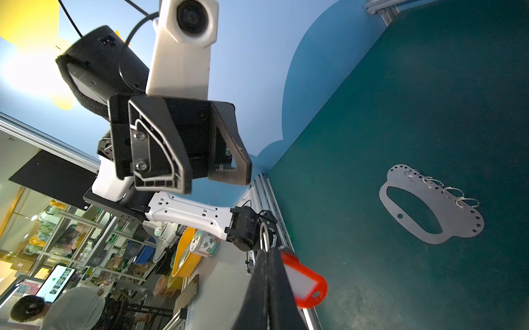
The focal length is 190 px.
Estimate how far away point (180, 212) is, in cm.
43.1
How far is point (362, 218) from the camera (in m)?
0.37
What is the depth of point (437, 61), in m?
0.42
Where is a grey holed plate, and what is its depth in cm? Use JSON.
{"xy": [455, 220], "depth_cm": 26.8}
